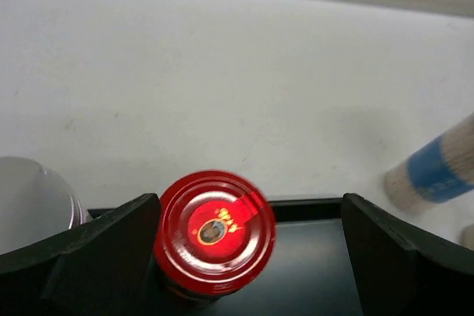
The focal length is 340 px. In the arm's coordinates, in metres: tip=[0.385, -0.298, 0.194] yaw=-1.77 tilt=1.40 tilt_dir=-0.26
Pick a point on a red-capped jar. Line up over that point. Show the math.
Red-capped jar: at (216, 232)
Spot straight below the gripper: (230, 227)
Gap right in the image ~ -0.008 m
Gap up in the image ~ -0.003 m
Image right, in the arm's axes = (cos(yaw), sin(yaw)) = (cos(-1.77), sin(-1.77)) = (-0.198, -0.980)
Image up, in the arm's axes = (-sin(yaw), cos(yaw)) = (0.980, -0.198)
Move = gap right * image right + gap up * image up = -0.008 * (-0.198, -0.980) + (-0.003) * (0.980, -0.198) = (-0.001, 0.008) m
Goal = tip + move = (0.385, -0.298) + (-0.001, 0.008) = (0.384, -0.290) m
Length of the move = sqrt((-0.001)**2 + 0.008**2) = 0.008 m
Already lined up (within 0.02 m)? 0.008 < 0.02, so yes
